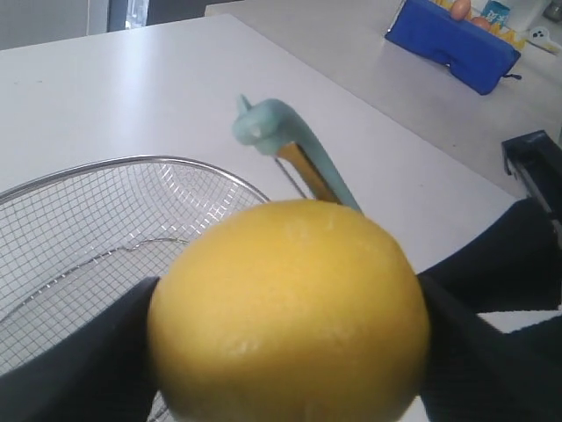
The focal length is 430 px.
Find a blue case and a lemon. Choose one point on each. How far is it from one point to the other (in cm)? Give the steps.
Blue case: pixel (479, 57), depth ≈ 108.3 cm
Lemon: pixel (287, 316), depth ≈ 8.1 cm
Difference in the image plane ≈ 60.7 cm
Depth difference = 108.3 - 8.1 = 100.2 cm
Total distance = sqrt(difference in the image plane^2 + depth difference^2) = sqrt(60.7^2 + 100.2^2) = 117.2 cm
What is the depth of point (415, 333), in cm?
9.1
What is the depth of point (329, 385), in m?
0.080
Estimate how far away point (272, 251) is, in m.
0.090
